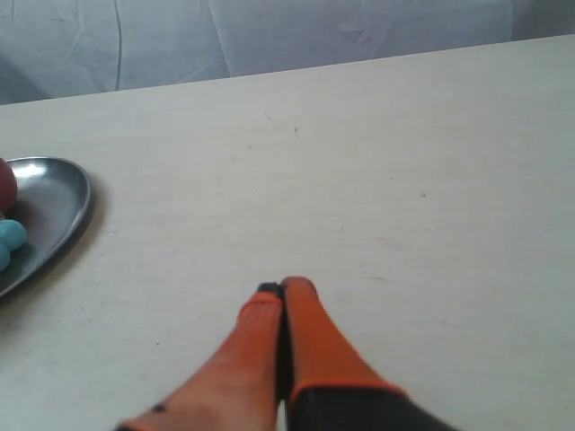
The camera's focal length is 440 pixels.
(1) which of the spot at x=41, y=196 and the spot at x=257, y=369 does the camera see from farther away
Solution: the spot at x=41, y=196
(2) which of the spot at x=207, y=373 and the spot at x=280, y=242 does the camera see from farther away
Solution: the spot at x=280, y=242
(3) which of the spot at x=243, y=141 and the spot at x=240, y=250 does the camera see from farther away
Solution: the spot at x=243, y=141
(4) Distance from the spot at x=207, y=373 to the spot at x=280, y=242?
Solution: roughly 29.8 cm
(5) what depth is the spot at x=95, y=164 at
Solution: roughly 52.9 cm
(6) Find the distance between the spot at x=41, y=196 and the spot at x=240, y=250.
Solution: roughly 25.5 cm
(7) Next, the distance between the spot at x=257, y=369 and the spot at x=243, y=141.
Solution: roughly 44.9 cm
